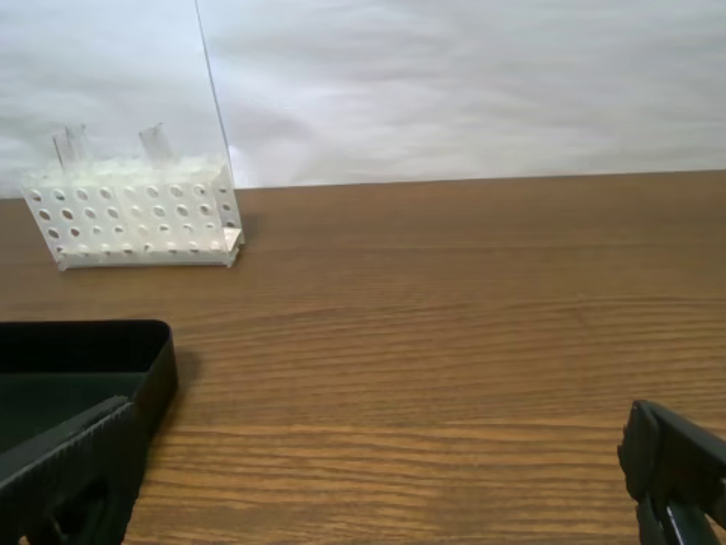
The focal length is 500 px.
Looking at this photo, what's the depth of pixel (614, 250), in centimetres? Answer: 45.6
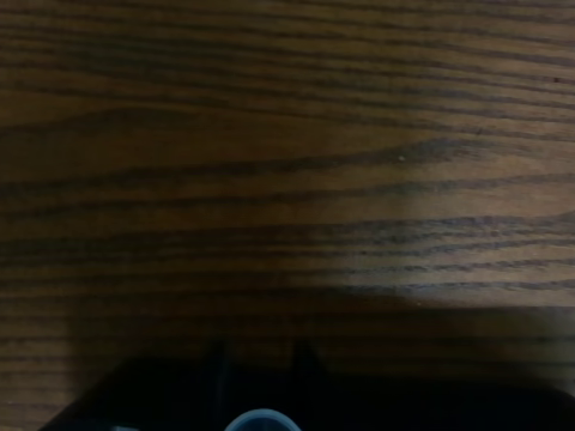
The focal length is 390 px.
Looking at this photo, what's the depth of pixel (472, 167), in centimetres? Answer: 13.0
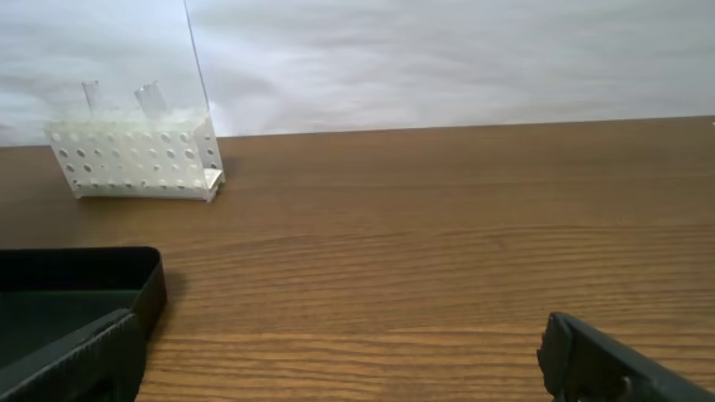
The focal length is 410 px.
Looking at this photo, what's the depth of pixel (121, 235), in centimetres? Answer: 41.8
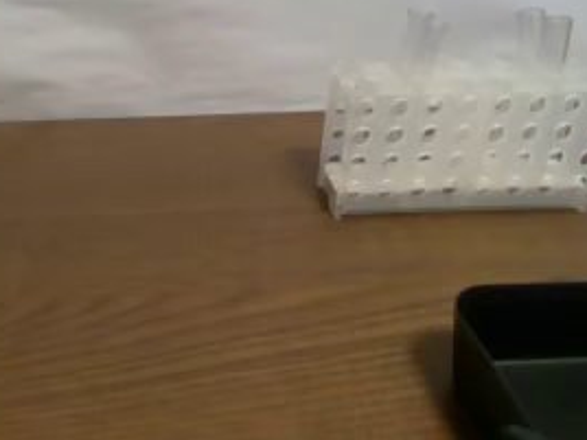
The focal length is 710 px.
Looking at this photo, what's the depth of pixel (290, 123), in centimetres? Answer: 63.4
